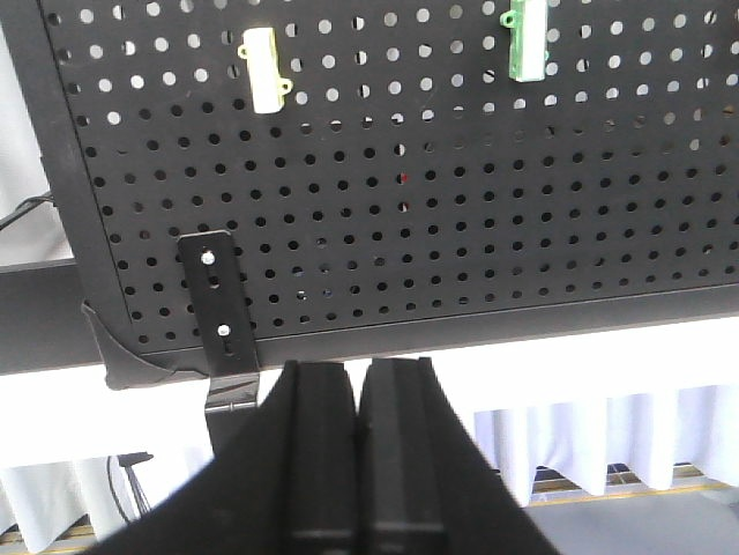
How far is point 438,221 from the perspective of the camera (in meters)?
0.315

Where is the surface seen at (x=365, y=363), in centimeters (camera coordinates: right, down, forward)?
(0.6, 6.9, 34.9)

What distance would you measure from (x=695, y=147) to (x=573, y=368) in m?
0.138

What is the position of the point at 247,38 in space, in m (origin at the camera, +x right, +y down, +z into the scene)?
(-0.050, -0.098, 0.264)

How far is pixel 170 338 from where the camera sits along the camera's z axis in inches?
13.33

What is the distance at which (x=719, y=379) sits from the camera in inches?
13.07

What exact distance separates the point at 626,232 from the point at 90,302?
0.308m

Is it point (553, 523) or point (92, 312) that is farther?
point (553, 523)

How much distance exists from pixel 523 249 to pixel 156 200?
0.668 ft

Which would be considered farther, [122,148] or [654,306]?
[654,306]

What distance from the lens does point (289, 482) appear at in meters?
0.076

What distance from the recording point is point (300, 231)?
1.029 feet

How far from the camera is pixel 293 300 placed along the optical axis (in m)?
0.330

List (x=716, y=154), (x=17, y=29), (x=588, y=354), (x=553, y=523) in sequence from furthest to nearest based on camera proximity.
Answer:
(x=553, y=523) → (x=588, y=354) → (x=716, y=154) → (x=17, y=29)

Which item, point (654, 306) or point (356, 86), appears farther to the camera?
point (654, 306)

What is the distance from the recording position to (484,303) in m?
0.337

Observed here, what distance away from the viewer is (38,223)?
44.8 cm

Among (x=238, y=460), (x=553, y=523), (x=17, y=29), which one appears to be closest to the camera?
(x=238, y=460)

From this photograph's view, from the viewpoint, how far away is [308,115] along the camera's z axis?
0.290 meters

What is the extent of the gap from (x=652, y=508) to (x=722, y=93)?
120.9cm

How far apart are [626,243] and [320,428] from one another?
0.946 feet

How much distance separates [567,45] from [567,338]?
169 mm

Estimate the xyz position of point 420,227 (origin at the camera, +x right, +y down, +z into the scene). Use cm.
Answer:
(3.6, -1.3, 31.6)
